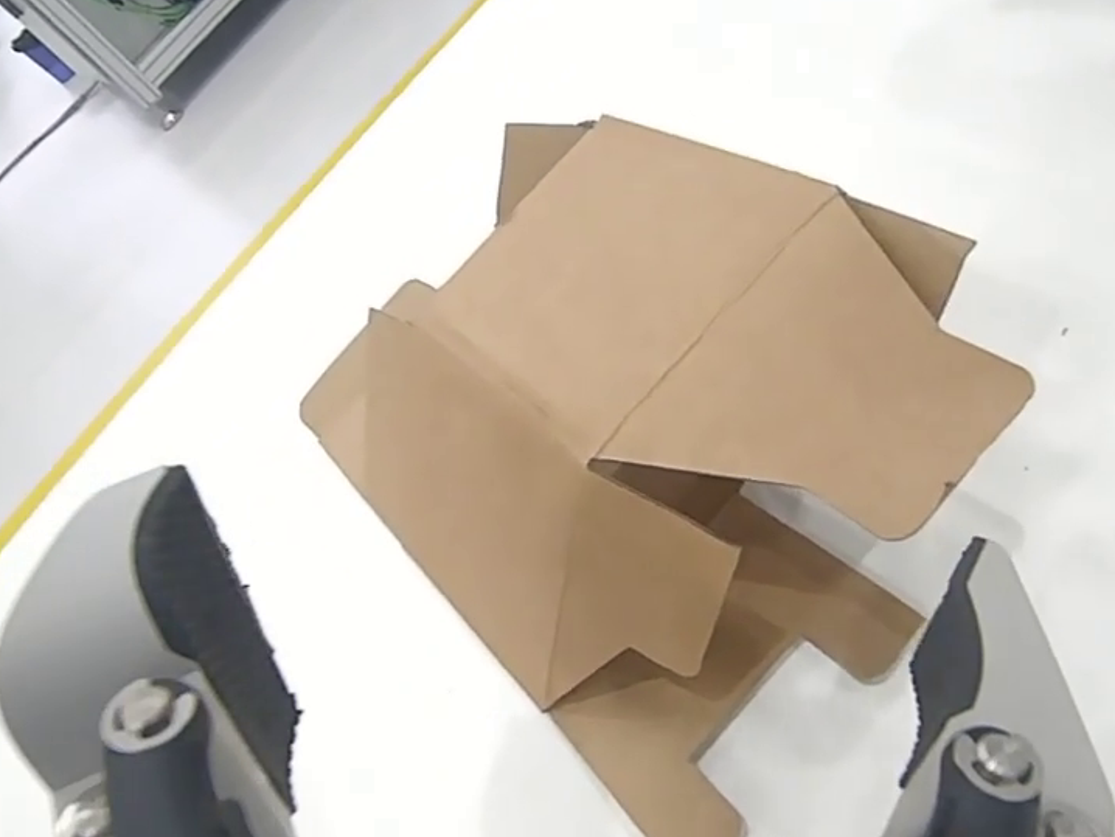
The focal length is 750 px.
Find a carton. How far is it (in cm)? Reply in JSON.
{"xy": [659, 409], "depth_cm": 15.4}
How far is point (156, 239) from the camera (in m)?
2.094
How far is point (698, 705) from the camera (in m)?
0.180
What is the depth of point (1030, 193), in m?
0.199
